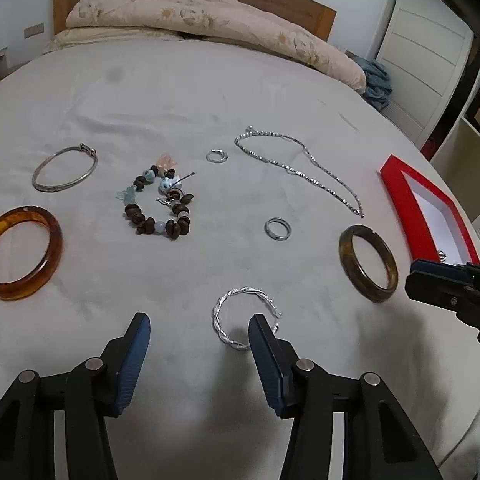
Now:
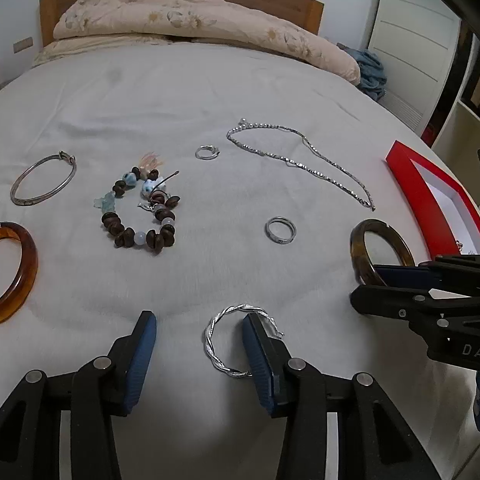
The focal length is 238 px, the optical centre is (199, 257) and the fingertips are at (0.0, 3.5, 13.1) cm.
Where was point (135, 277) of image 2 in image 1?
[155, 259]
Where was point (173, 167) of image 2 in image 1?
[188, 168]
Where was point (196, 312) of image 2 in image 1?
[206, 290]
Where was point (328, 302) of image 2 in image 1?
[317, 291]
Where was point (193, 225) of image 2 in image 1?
[204, 220]
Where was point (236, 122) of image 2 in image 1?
[243, 129]
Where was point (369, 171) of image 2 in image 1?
[362, 182]
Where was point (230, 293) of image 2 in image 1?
[234, 276]
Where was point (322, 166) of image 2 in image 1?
[319, 175]
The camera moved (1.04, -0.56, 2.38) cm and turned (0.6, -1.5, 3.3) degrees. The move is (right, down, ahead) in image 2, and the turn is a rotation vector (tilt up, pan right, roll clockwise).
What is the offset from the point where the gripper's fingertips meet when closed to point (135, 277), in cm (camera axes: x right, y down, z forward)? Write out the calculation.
In image 1: (155, 259)
Lens distortion: small
Corrected for the turn = (155, 259) rotated by (-0.6, 1.5, -3.3) degrees = (162, 264)
Disparity in x = 162 - 135 = 27 px
Pixels from centre = 162 - 199 = -37 px
Depth = (focal length * move right - pixels from centre * move ahead) / disparity = (238 * 1.04 - (-37) * 2.38) / 27 = (247.52 - (-88.06)) / 27 = 335.58 / 27 = 12.4 cm
Right of the camera = (x - centre x) * depth / focal length = (135 - 199) * 12.4 / 238 = -3.3 cm
Down from the camera = (y - centre y) * depth / focal length = (277 - 257) * 12.4 / 238 = 1.0 cm
Offset = (right, down, depth) - fingertips = (-3.3, 1.0, 12.4) - (0.0, 3.5, 13.1) = (-3.3, -2.5, -0.7) cm
Between the fingers? no
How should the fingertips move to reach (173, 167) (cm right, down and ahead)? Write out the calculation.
In image 1: (188, 168)
Lens distortion: small
Corrected for the turn = (188, 168) rotated by (-0.6, 1.5, -3.3) degrees = (189, 172)
Disparity in x = 189 - 173 = 16 px
Pixels from centre = 189 - 199 = -10 px
Depth = (focal length * move right - pixels from centre * move ahead) / disparity = (238 * 1.04 - (-10) * 2.38) / 16 = (247.52 - (-23.8)) / 16 = 271.32 / 16 = 17.0 cm
Right of the camera ≈ -1.9 cm
Down from the camera ≈ -6.8 cm
Offset = (right, down, depth) - fingertips = (-1.9, -6.8, 17.0) - (0.0, 3.5, 13.1) = (-1.9, -10.3, 3.9) cm
Between the fingers? no
